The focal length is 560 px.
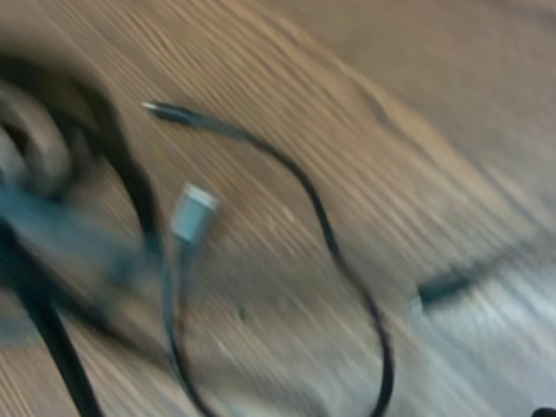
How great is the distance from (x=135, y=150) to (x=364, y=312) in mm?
183

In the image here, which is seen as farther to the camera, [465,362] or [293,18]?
[293,18]

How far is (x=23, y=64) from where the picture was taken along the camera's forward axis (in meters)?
0.426

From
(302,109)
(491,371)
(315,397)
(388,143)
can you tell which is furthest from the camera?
(302,109)

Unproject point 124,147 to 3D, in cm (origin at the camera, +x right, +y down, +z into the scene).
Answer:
(-10.1, -4.0, 36.5)

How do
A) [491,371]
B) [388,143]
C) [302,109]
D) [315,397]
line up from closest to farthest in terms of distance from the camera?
[491,371] < [315,397] < [388,143] < [302,109]

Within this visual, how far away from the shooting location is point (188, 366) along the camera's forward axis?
1.006 ft

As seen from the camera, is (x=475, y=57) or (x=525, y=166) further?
(x=475, y=57)

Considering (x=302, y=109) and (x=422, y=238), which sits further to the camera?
(x=302, y=109)

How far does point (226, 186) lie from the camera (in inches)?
12.92

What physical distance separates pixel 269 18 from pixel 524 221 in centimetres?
19.1

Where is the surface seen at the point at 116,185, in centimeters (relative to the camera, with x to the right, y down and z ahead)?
(-10.5, -1.5, 36.0)

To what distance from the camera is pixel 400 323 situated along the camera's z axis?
27.1 centimetres

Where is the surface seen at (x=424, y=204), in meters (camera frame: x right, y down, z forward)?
(0.073, -0.002, 0.282)

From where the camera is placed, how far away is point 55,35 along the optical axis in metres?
0.421

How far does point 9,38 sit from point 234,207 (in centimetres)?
26.2

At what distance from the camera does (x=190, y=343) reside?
0.310m

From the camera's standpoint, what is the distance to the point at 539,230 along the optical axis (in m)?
0.260

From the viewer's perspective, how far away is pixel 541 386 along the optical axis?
0.242 m

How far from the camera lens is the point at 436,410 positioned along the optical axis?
0.255 m

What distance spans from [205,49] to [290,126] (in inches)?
3.39

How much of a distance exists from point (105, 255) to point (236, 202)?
9.5cm

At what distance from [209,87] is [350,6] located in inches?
3.82
